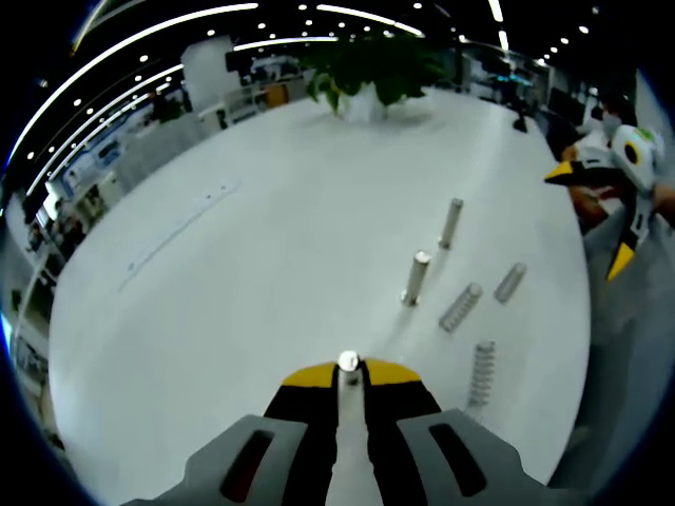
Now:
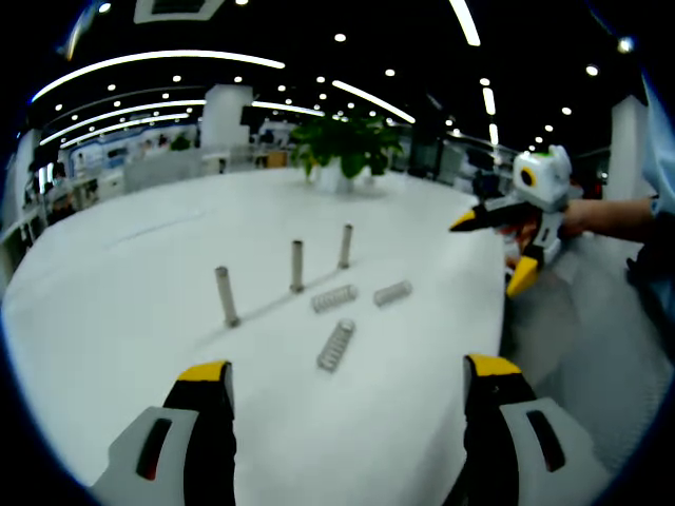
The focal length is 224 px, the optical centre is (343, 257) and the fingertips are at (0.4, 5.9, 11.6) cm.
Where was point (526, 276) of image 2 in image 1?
[624, 265]
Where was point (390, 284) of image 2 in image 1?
[506, 270]
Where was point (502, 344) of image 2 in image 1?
[592, 317]
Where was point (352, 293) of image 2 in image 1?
[475, 293]
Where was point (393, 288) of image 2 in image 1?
[511, 276]
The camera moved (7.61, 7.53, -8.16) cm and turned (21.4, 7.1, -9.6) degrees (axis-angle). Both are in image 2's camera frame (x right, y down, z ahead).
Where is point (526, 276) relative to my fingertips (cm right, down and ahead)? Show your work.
Same point in image 1: (624, 265)
Lens distortion: too large to triangulate
Depth ≈ 17.1 cm
Right of the camera ≈ 18.6 cm
Down from the camera ≈ 1.9 cm
Offset = (right, down, depth) − fingertips = (18.6, 1.9, 17.1) − (0.4, 5.9, 11.6) = (18.2, -4.0, 5.5) cm
Between the fingers? no
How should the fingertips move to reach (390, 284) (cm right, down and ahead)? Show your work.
Same point in image 1: (506, 270)
Lens distortion: significant, but it mostly cancels in the depth
With the camera's turn undone = (506, 270) rotated by (-21.4, -7.1, 9.6) degrees = (471, 382)
Parallax in y = 382 − 284 = 98 px
Pixels from centre = 382 − 257 = 125 px
Depth = (focal length × move down − pixels from centre × move ahead) / parallax = (224 × 7.53 − 125 × (-8.16)) / 98 = (1686.72 − (-1020)) / 98 = 2706.72 / 98 = 27.6 cm
Right of the camera = (x − centre x) × depth / focal length = (390 − 343) × 27.6 / 224 = 5.8 cm
Down from the camera = (y − centre y) × depth / focal length = (284 − 257) × 27.6 / 224 = 3.3 cm
Offset = (right, down, depth) − fingertips = (5.8, 3.3, 27.6) − (0.4, 5.9, 11.6) = (5.4, -2.6, 16.0) cm
Between the fingers? no
